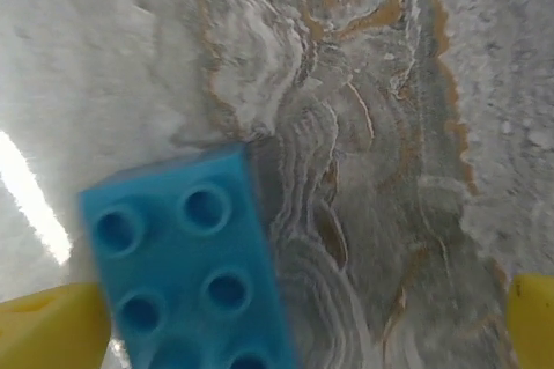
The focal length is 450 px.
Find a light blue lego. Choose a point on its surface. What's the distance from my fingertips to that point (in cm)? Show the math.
Where the fingertips would meet: at (307, 298), depth ~ 9.3 cm
Light blue lego: at (191, 289), depth ~ 8.3 cm
Ahead = object depth - fingertip depth = 8.3 - 9.3 = -1.0 cm
Right of the fingertips ~ -2.2 cm
Down from the fingertips ~ -0.5 cm
Straight-line distance = sqrt(ahead**2 + right**2 + down**2) = sqrt((-1.0)**2 + (-2.2)**2 + (-0.5)**2) = 2.5 cm
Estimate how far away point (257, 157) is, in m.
0.10
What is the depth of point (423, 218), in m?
0.11
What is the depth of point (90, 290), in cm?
8.6
